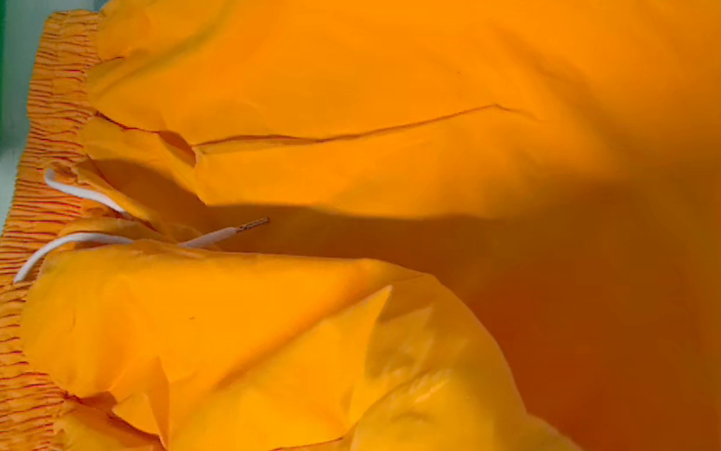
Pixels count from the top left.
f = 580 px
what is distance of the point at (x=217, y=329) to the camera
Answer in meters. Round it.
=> around 0.33m
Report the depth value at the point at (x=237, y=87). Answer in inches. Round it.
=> around 16in
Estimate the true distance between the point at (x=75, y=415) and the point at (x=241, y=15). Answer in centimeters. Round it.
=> around 24cm
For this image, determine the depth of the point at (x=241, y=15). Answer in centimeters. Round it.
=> around 39cm
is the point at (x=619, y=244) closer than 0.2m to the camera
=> no
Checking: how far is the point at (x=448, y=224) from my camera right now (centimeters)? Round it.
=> around 32cm
